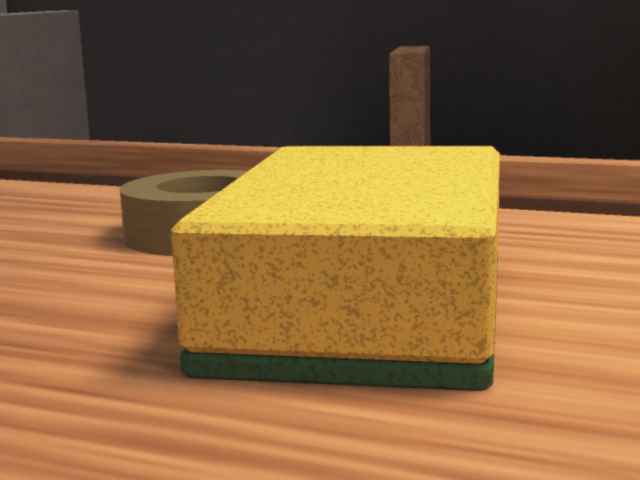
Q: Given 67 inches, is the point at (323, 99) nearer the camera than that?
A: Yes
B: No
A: B: No
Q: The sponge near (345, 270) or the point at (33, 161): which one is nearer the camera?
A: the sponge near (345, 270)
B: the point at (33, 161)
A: A: the sponge near (345, 270)
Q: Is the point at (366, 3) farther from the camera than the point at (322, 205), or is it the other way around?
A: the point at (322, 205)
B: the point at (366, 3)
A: B: the point at (366, 3)
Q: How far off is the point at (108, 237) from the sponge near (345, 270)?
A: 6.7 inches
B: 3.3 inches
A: A: 6.7 inches
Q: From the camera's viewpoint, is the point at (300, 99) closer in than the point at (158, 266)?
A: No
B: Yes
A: A: No
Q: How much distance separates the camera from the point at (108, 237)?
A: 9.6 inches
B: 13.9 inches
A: B: 13.9 inches
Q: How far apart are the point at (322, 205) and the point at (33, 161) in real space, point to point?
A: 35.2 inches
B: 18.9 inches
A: B: 18.9 inches
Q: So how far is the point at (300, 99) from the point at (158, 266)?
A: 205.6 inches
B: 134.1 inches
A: B: 134.1 inches
